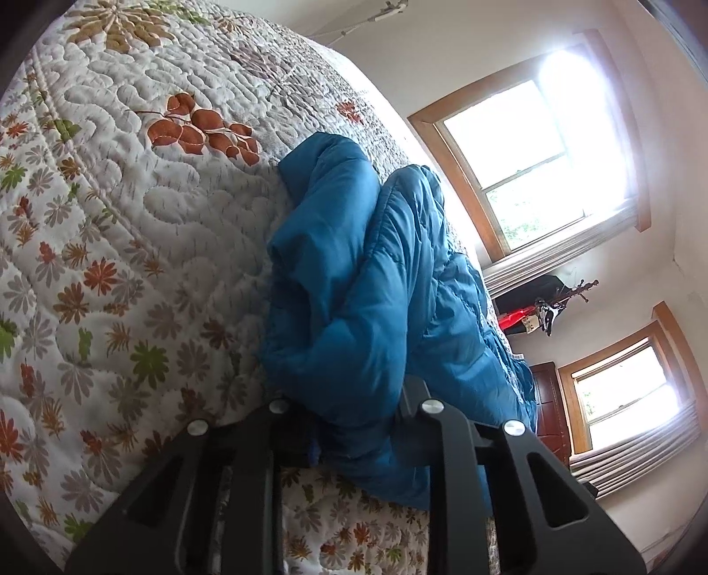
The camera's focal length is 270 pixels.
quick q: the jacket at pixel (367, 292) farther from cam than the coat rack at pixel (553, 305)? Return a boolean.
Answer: false
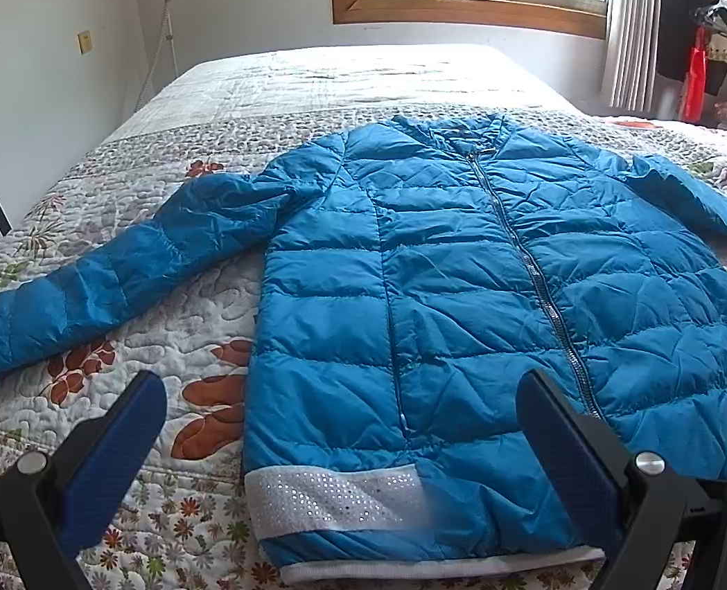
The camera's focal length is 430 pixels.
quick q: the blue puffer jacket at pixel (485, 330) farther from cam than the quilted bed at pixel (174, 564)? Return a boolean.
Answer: true
